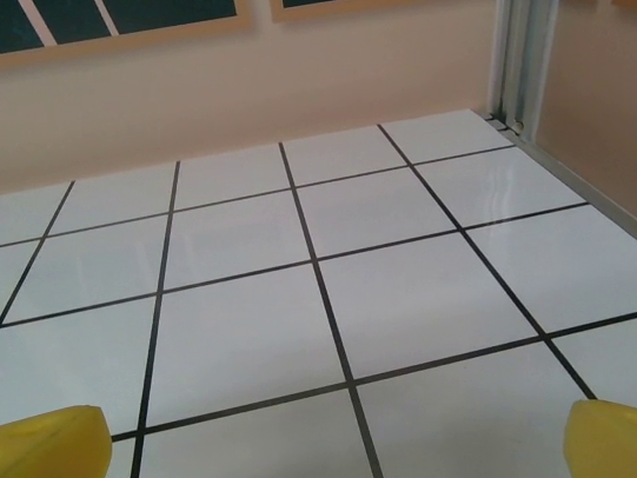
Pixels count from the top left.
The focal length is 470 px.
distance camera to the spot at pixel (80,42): 416 millimeters
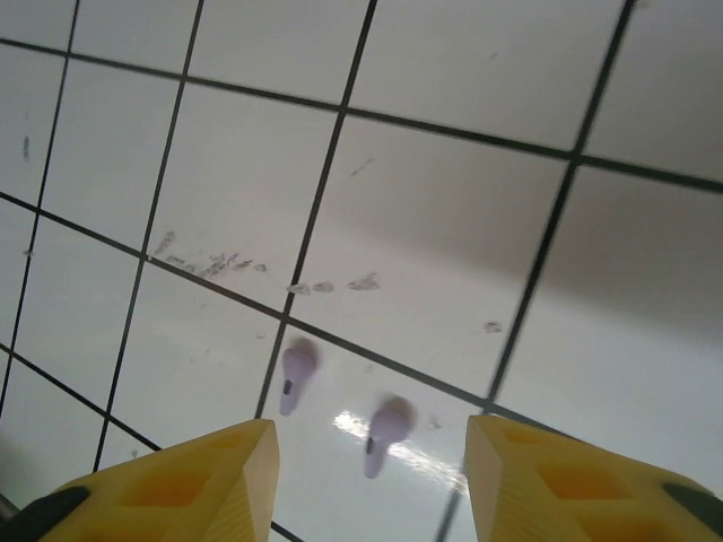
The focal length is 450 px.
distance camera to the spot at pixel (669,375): 152 millimeters
